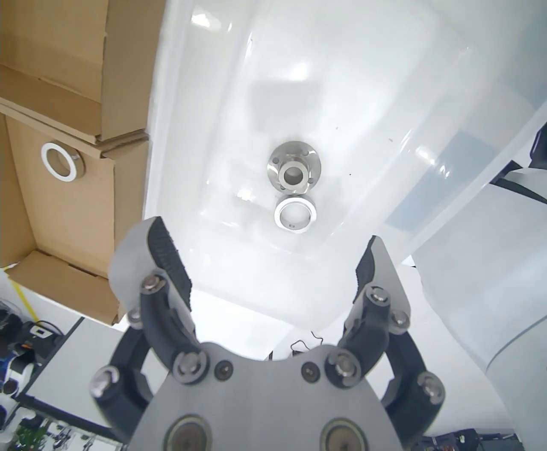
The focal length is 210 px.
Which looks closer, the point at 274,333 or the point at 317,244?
the point at 317,244

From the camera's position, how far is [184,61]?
0.178 meters

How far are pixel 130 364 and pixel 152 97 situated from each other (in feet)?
0.741

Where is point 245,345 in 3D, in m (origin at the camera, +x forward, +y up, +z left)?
(0.459, -0.267, 0.049)

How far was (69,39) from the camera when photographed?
170 millimetres

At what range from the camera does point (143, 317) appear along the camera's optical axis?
69 millimetres

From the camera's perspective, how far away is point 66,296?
33.1cm

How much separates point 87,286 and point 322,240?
0.415m

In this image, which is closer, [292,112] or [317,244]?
[292,112]

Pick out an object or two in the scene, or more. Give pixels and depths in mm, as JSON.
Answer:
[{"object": "shaft collar", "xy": [295, 215], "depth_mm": 248}]

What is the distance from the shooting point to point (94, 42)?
17.1cm

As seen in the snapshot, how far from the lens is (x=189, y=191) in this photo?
25.1 cm

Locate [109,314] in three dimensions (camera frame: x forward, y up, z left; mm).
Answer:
(340, -150, 273)

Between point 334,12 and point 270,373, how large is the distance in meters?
0.234

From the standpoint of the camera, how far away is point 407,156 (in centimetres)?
19.8

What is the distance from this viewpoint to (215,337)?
1.492 ft

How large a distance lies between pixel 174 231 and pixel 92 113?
6.34 inches

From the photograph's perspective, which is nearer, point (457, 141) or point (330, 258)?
point (457, 141)
